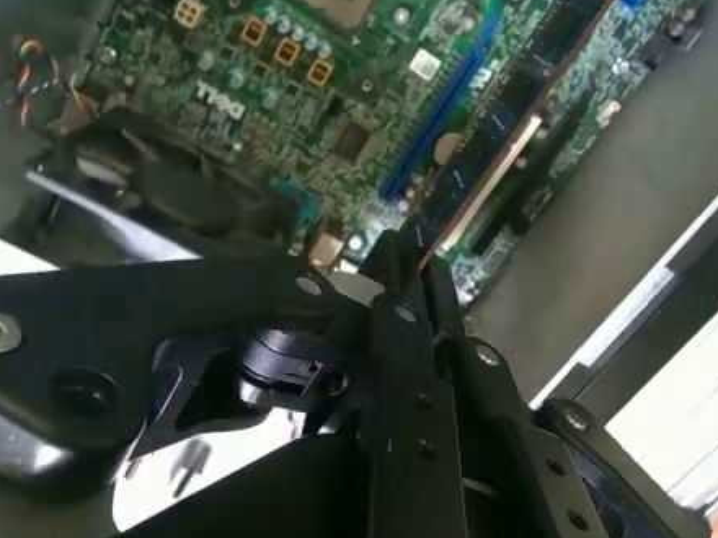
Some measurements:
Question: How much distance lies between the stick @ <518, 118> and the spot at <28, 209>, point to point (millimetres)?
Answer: Around 169 millimeters.

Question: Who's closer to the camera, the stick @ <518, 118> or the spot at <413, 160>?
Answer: Should be the stick @ <518, 118>.

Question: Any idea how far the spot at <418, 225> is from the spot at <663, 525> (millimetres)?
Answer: It's about 88 millimeters.

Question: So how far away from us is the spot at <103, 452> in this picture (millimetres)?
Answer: Around 66 millimeters.

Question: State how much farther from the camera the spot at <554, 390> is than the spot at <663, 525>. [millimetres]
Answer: Looks like 143 millimeters.

